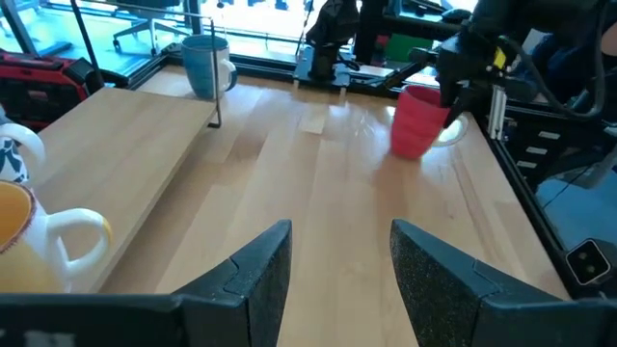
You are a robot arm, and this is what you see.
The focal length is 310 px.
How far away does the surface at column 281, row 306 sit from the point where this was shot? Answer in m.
0.087 m
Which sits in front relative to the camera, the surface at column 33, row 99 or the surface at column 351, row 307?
the surface at column 351, row 307
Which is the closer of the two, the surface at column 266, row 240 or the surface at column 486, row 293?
the surface at column 486, row 293
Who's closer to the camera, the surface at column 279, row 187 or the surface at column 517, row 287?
the surface at column 517, row 287
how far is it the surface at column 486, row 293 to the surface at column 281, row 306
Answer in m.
0.052 m
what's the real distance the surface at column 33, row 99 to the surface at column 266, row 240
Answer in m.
2.186 m
